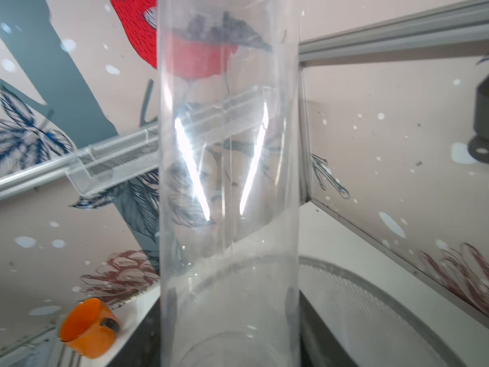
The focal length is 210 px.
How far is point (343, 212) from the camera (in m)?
0.605
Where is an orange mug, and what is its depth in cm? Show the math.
Pixel: (89, 330)
Opposite edges: (70, 313), (113, 343)
Apparent size = √((113 − 70)² + (343 − 313)²) = 52 px
True size ≈ 11.4 cm
Depth = focal length × true size ÷ apparent size = 210 × 11.4 ÷ 52 = 46.0 cm
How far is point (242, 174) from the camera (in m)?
0.064
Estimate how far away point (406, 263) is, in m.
0.460
